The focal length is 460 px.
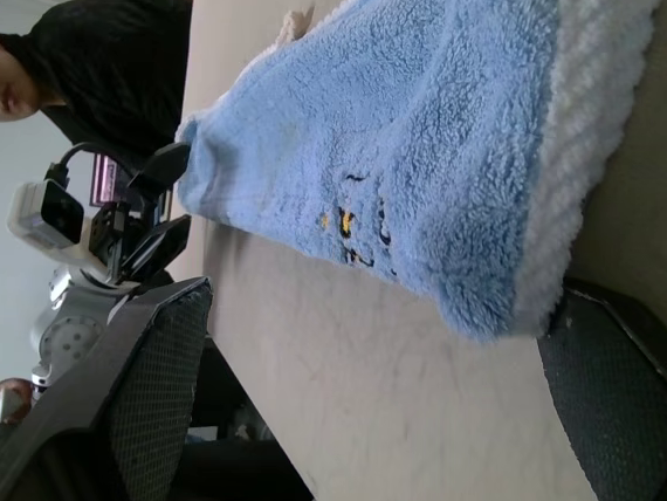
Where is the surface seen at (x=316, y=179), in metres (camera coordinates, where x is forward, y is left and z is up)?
(0.160, 0.006, 0.025)

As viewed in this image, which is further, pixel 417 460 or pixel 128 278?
pixel 128 278

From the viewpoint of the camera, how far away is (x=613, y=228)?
0.279 feet

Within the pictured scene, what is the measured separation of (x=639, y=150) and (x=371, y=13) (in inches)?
3.22

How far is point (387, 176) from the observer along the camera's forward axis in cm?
10.3

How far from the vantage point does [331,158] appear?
0.498ft

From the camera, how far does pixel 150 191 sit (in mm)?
357

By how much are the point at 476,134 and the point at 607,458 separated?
0.056 m

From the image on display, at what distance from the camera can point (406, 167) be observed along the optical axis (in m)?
0.097

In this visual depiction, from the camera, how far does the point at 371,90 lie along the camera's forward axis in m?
0.131

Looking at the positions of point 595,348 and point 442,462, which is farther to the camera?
point 442,462

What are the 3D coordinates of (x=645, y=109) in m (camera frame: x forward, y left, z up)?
(0.079, -0.053, 0.024)

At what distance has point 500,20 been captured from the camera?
0.251 ft

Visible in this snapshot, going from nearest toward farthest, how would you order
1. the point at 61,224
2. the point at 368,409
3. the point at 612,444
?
1. the point at 612,444
2. the point at 368,409
3. the point at 61,224

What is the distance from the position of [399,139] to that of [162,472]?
80mm

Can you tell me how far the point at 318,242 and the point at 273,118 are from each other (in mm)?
75

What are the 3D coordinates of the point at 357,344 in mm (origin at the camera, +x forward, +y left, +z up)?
(175, -9, -36)

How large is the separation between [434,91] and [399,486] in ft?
0.395

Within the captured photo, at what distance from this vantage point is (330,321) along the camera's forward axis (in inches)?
7.63

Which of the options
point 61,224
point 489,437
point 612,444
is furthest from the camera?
point 61,224

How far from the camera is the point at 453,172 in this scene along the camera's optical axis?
0.083 m

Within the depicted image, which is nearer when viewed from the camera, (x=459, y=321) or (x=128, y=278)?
(x=459, y=321)
